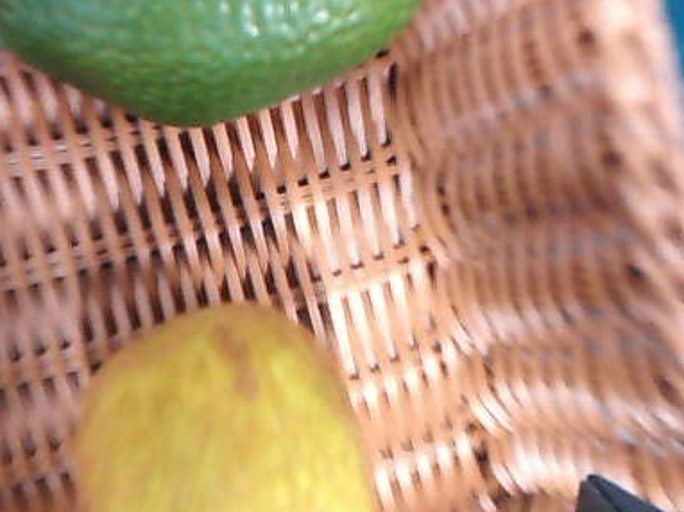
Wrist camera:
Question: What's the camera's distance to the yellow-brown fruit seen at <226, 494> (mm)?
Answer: 139

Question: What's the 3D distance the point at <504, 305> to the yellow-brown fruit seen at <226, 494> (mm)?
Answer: 68

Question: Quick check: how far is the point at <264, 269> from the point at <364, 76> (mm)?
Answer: 48

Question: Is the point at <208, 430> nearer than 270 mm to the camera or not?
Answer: yes

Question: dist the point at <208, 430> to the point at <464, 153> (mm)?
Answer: 73

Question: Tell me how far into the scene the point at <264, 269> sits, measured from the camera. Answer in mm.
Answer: 184

